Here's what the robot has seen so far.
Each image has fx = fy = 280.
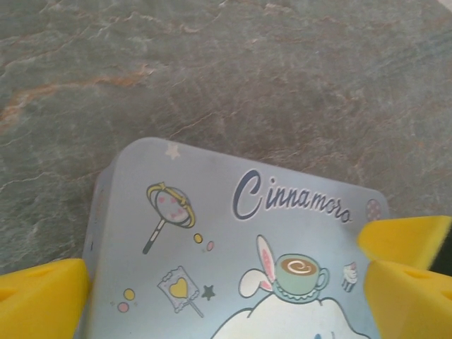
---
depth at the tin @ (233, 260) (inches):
4.6
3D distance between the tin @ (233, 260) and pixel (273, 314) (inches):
1.3
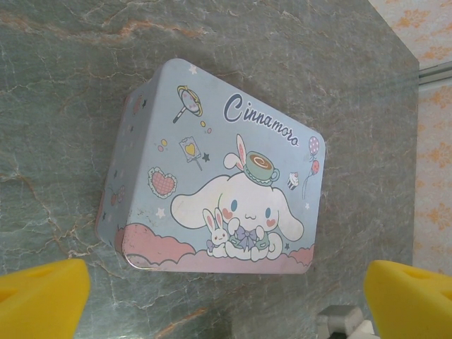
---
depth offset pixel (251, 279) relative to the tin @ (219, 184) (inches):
4.5
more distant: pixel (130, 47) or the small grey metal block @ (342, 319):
pixel (130, 47)
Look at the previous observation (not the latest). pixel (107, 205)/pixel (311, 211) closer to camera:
pixel (107, 205)
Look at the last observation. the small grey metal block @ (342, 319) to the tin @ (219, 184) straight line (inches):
4.9
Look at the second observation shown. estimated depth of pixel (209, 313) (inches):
10.6
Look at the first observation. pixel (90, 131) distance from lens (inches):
6.4
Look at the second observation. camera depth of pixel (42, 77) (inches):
7.5
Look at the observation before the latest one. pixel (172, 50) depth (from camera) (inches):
7.7
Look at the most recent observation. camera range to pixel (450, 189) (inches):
23.7
